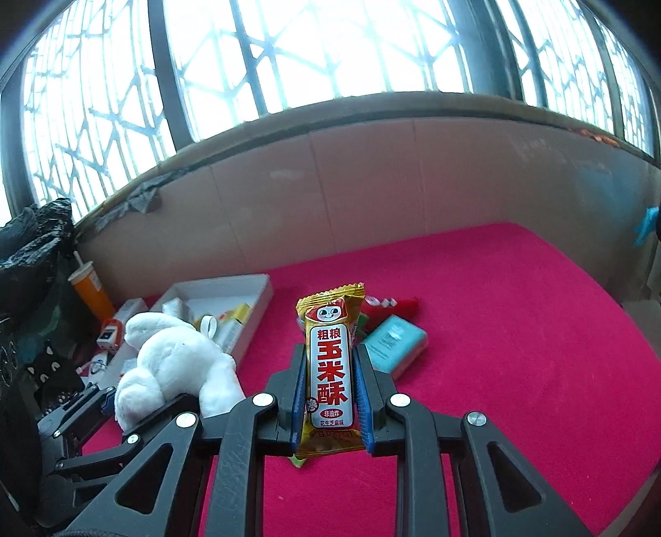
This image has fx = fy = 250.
Looking at this photo, would you say the point at (170, 389) is nearer to the camera than the point at (307, 449)? True or false?
Answer:
False
Find the real distance, not the image one, between the yellow snack bar near (331, 372) and the point at (172, 291). Use a full sentence. It may not be in the frame, in which case answer "None".
Answer:
A string stretched from the yellow snack bar near (331, 372) to the point at (172, 291) would measure 51.4cm.
